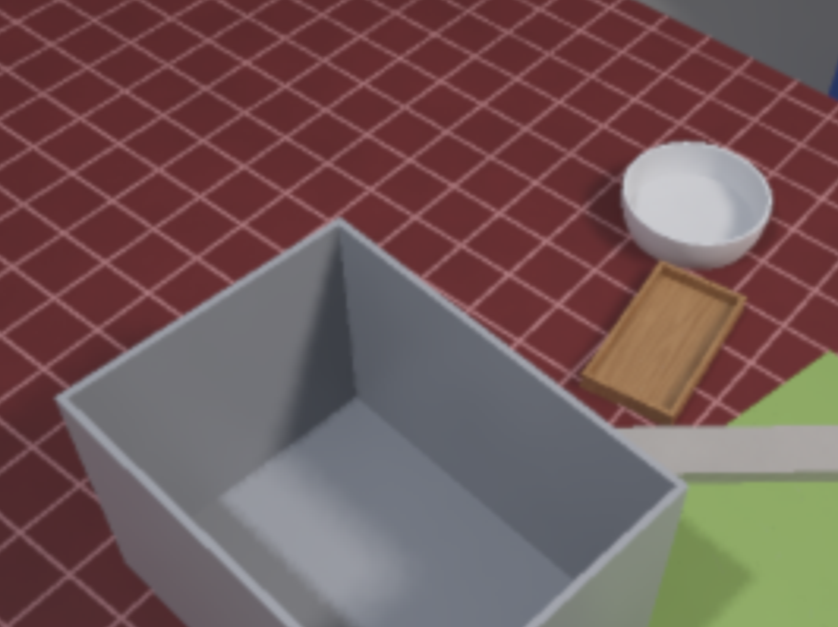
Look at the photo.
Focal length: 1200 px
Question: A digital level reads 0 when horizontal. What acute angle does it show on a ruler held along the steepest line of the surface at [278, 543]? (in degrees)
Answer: 0 degrees

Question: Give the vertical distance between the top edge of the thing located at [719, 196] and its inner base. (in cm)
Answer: 2.0 cm

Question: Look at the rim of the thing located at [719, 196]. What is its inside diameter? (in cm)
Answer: 8.1 cm

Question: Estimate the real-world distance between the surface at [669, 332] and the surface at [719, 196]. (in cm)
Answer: 11.3 cm

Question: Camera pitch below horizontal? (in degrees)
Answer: 48 degrees

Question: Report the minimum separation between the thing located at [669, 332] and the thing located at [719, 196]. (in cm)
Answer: 0.6 cm

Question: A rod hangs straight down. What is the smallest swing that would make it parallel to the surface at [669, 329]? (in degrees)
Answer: 90 degrees

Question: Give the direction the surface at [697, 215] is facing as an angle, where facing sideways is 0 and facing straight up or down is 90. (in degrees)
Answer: 90 degrees

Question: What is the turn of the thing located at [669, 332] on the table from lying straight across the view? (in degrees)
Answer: 58 degrees

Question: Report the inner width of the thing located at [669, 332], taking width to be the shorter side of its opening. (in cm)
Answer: 4.7 cm

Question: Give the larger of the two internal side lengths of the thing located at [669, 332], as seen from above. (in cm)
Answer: 9.0 cm

